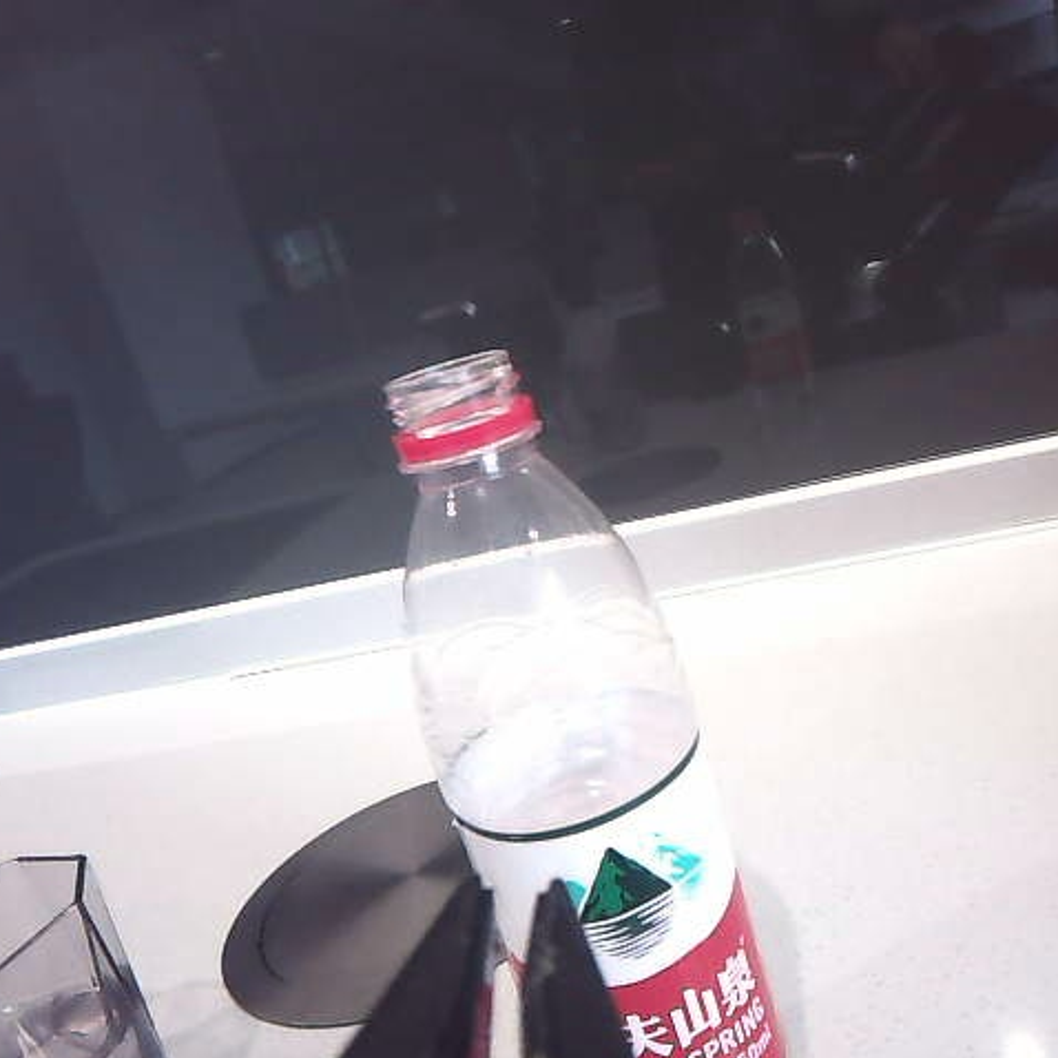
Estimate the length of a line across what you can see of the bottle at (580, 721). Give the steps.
True span ≈ 6.1 cm
Opposite edges: (434, 763), (685, 691)
Span in the image = √((685 − 434)² + (763 − 691)²) = 261 px
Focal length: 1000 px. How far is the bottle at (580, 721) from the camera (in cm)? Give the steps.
Distance from the camera = focal length × true span ÷ span in the image = 1000 × 6.1 ÷ 261 = 23.4 cm
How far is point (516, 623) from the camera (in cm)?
22.0
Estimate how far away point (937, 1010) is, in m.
0.310
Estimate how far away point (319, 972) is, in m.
0.397
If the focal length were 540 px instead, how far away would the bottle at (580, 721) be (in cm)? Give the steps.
Distance from the camera = focal length × true span ÷ span in the image = 540 × 6.1 ÷ 261 = 12.6 cm
